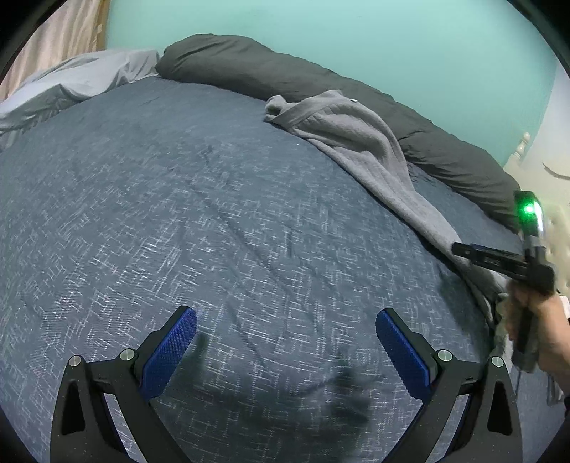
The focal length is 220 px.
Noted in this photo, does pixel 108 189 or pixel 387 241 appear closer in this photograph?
pixel 108 189

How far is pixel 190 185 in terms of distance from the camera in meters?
0.237

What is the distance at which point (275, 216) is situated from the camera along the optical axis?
24.6 cm

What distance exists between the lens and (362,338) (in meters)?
0.175

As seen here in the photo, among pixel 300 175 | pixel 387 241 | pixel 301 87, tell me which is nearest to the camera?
pixel 387 241

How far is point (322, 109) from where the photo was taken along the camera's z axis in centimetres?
41.2

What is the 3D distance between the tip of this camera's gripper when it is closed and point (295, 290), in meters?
0.059

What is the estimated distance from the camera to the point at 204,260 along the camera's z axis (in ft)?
0.585

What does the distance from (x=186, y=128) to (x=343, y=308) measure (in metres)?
0.394

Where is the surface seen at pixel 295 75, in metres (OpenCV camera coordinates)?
(0.030, -0.529, 0.559)

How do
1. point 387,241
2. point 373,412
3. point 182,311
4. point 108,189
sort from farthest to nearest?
point 387,241
point 108,189
point 373,412
point 182,311

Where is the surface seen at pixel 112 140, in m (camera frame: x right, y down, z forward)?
(-0.302, -0.173, 0.260)

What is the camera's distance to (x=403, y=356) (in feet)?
0.246

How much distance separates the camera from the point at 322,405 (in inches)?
4.97

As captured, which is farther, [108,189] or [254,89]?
[254,89]

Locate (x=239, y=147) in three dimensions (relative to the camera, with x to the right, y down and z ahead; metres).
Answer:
(-0.077, -0.152, 0.334)

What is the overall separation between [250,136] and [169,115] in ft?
0.651

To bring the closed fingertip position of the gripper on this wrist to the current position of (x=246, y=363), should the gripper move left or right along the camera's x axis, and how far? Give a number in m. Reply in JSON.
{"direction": "left", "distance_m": 0.028}

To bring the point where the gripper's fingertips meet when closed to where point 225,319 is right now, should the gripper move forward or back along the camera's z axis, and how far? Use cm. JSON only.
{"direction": "forward", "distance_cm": 2.1}

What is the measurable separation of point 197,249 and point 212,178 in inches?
4.45

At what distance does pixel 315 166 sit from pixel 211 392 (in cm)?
35.3

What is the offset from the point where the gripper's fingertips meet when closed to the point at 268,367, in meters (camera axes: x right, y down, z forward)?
(-0.013, 0.057, 0.007)

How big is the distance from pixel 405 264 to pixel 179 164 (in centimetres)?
33.7

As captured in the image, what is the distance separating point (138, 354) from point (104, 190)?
0.228 metres

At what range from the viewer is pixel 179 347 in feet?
0.283

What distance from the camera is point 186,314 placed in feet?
0.322

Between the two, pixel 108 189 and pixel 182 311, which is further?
pixel 108 189
